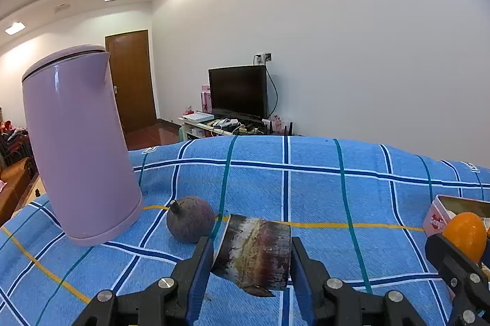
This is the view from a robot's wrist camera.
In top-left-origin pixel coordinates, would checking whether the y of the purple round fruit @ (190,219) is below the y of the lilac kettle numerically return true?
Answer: No.
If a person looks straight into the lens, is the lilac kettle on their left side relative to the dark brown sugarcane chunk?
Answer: No.
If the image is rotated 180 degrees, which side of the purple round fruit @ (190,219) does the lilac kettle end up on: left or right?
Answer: Right.
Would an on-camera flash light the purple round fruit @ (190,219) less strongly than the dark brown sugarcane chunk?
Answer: Yes.
